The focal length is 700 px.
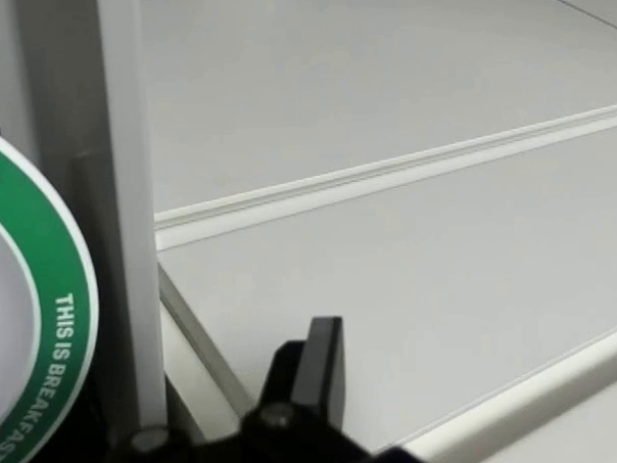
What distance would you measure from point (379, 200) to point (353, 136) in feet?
0.260

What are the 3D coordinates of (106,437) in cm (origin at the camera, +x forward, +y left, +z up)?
(33.4, 9.2, -9.6)

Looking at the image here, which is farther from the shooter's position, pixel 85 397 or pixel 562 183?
pixel 562 183

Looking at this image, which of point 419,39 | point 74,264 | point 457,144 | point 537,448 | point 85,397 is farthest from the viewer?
point 419,39

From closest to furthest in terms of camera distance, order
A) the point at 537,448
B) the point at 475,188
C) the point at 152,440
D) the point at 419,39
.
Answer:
the point at 152,440 → the point at 537,448 → the point at 475,188 → the point at 419,39

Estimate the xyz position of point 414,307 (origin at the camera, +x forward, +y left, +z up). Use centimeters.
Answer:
(36.7, -5.7, -4.0)

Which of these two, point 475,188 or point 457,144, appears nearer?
point 475,188

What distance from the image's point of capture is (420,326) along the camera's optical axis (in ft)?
1.163

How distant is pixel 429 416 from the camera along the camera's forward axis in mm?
310

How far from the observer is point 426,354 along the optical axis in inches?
13.40

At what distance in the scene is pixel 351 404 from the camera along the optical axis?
312 mm

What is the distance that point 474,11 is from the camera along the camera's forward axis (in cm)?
75.5

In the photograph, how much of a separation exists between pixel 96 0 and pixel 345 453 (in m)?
0.142

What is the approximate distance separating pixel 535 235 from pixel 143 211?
0.276 m

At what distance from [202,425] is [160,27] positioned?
0.429m

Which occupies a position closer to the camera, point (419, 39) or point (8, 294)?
point (8, 294)

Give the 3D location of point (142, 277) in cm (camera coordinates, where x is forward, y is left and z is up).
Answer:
(25.2, 5.7, -1.6)

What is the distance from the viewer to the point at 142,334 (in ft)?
0.875

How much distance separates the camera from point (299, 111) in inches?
20.72

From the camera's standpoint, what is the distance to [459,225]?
1.405 ft

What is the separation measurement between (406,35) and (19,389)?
53.1cm

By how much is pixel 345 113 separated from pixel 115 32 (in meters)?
0.343

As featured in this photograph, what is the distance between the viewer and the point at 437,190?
0.458m
